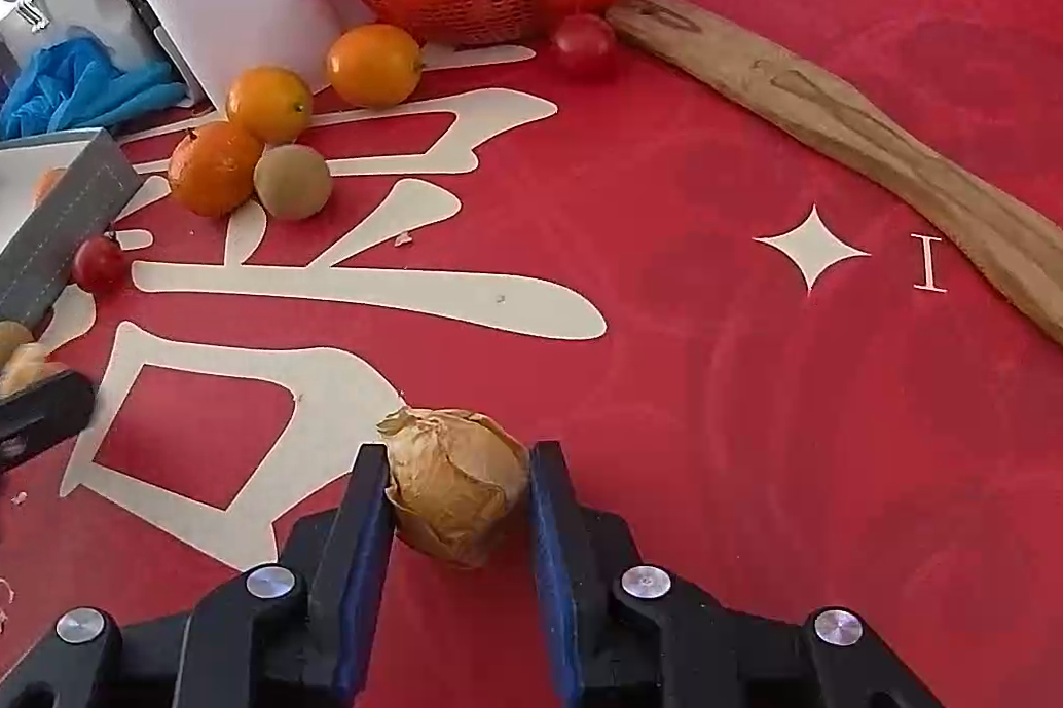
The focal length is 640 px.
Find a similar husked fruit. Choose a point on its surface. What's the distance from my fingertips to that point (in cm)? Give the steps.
Where the fingertips would meet: at (467, 472), depth ≈ 12.9 cm
Similar husked fruit: at (455, 499), depth ≈ 10.6 cm
Forward = object depth - fingertip depth = 10.6 - 12.9 = -2.3 cm
Right of the fingertips ≈ -0.2 cm
Down from the fingertips ≈ -0.2 cm
Straight-line distance = sqrt(forward^2 + right^2 + down^2) = sqrt((-2.3)^2 + (-0.2)^2 + (-0.2)^2) = 2.3 cm
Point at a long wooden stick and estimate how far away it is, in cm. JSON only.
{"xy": [969, 232], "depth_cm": 12.0}
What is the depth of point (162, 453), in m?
0.168
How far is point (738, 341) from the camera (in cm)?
13.4
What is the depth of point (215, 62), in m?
0.252
